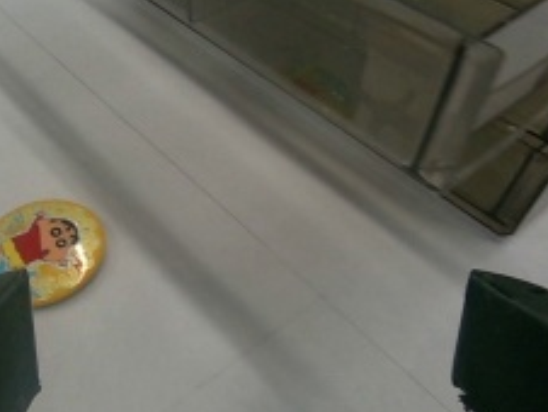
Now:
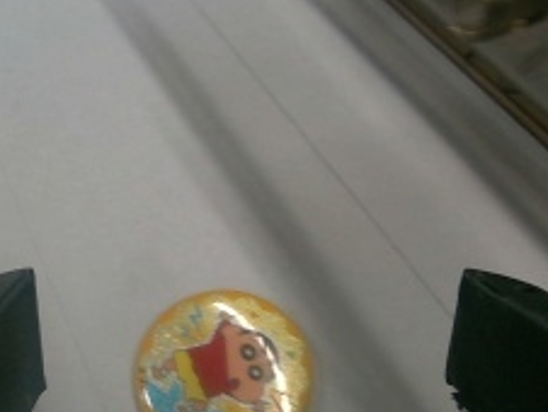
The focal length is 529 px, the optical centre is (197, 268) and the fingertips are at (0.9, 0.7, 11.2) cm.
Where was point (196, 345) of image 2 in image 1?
[17, 234]
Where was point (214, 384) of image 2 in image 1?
[31, 255]
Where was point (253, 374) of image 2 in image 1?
[59, 244]
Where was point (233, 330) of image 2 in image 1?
[46, 221]
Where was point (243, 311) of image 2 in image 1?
[53, 208]
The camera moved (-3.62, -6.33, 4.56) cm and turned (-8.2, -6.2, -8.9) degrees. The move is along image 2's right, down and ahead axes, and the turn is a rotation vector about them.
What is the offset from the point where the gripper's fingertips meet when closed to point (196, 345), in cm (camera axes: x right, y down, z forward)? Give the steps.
In image 1: (17, 234)
Lens distortion: small
Corrected for the turn = (17, 234) rotated by (8.2, 6.2, 8.9) degrees = (89, 136)
Disparity in y = 136 − 345 = -209 px
Pixels from centre = 136 − 268 = -132 px
Depth = (focal length × move down − pixels from centre × move ahead) / disparity = (529 × (-6.33) − (-132) × 4.56) / (-209) = (-3348.57 − (-601.92)) / (-209) = -2746.65 / (-209) = 13.1 cm
Right of the camera = (x − centre x) × depth / focal length = (196 − 197) × 13.1 / 529 = 0.0 cm
Down from the camera = (y − centre y) × depth / focal length = (345 − 268) × 13.1 / 529 = 1.9 cm
From the fingertips = (right, down, depth) − fingertips = (0.0, 1.9, 13.1) − (0.9, 0.7, 11.2) = (-0.9, 1.2, 1.9) cm
Between the fingers? no
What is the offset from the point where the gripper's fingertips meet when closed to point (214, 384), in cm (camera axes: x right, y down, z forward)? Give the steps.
In image 1: (31, 255)
Lens distortion: small
Corrected for the turn = (31, 255) rotated by (8.2, 6.2, 8.9) degrees = (99, 159)
Disparity in y = 159 − 384 = -225 px
Pixels from centre = 159 − 268 = -109 px
Depth = (focal length × move down − pixels from centre × move ahead) / disparity = (529 × (-6.33) − (-109) × 4.56) / (-225) = (-3348.57 − (-497.04)) / (-225) = -2851.53 / (-225) = 12.7 cm
Right of the camera = (x − centre x) × depth / focal length = (214 − 197) × 12.7 / 529 = 0.4 cm
Down from the camera = (y − centre y) × depth / focal length = (384 − 268) × 12.7 / 529 = 2.8 cm
From the fingertips = (right, down, depth) − fingertips = (0.4, 2.8, 12.7) − (0.9, 0.7, 11.2) = (-0.5, 2.1, 1.5) cm
Between the fingers? no
